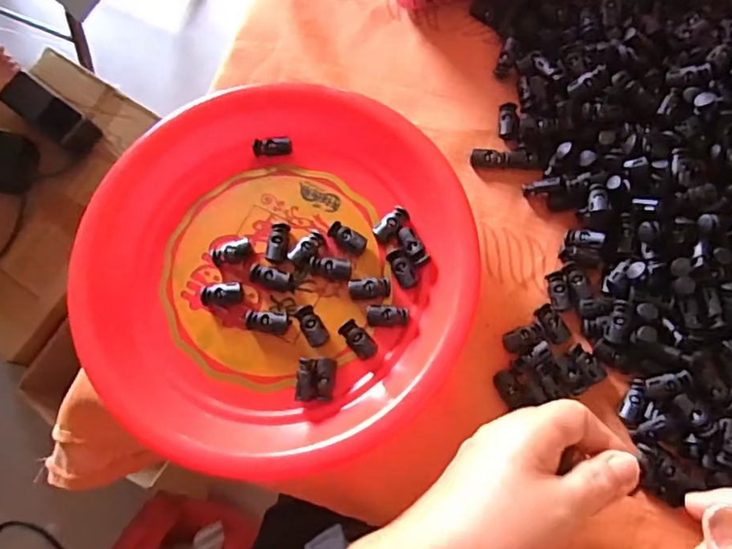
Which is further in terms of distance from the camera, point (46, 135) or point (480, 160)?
point (46, 135)

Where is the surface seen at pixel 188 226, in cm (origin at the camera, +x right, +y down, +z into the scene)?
(-12.5, -3.4, 40.8)

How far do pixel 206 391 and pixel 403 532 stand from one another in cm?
16.2

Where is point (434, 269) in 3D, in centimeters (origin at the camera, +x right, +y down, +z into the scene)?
(4.5, -0.3, 37.9)

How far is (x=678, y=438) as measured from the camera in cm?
34.7

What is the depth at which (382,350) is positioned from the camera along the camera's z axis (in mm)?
375

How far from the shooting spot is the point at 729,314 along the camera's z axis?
0.355m

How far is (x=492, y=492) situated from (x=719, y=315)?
20.1cm

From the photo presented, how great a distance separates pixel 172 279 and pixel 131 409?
0.094 meters

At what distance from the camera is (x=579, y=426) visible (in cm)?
29.5

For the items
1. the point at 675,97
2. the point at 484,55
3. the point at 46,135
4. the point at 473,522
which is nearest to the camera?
the point at 473,522

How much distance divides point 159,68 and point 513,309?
3.845 ft

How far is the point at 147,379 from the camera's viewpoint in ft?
1.197

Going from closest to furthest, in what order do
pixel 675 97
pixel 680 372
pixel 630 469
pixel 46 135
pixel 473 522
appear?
pixel 473 522
pixel 630 469
pixel 680 372
pixel 675 97
pixel 46 135

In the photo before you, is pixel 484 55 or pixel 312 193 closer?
pixel 312 193

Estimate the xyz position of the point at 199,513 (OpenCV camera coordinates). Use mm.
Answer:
(-233, 335, 811)

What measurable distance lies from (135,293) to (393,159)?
19.9 cm

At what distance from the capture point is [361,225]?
1.307ft

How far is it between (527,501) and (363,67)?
0.341m

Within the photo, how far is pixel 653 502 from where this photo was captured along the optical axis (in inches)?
13.46

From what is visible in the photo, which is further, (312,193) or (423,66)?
(423,66)

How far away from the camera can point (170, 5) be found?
4.140ft

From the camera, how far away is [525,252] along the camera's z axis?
0.400m
